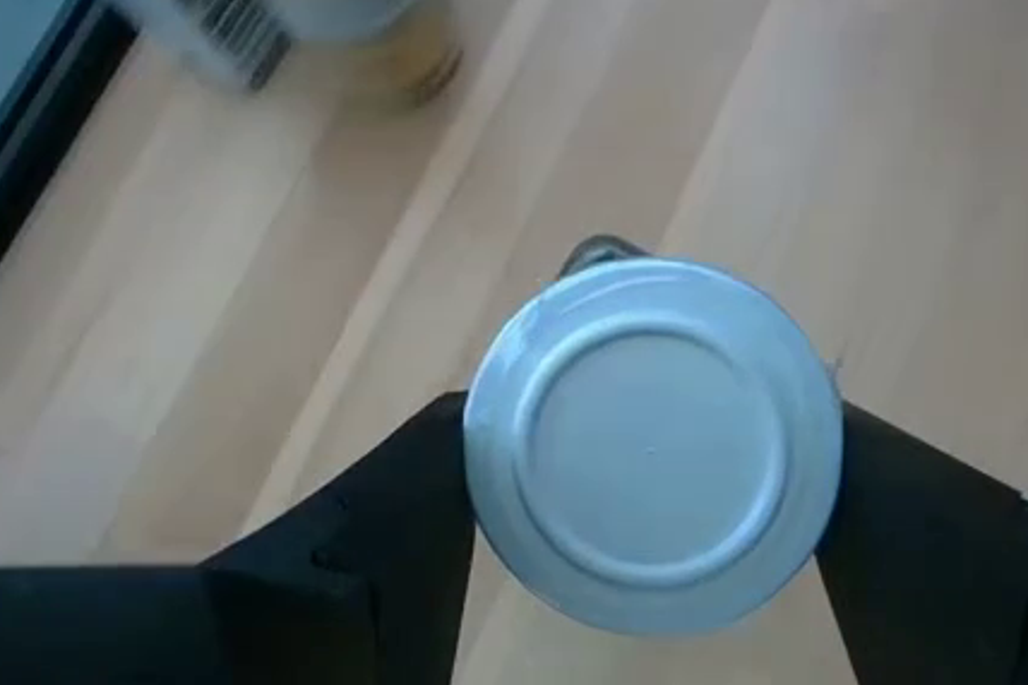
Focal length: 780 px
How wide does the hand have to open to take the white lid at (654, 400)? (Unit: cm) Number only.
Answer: 4.3
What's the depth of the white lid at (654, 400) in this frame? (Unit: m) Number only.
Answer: 0.089
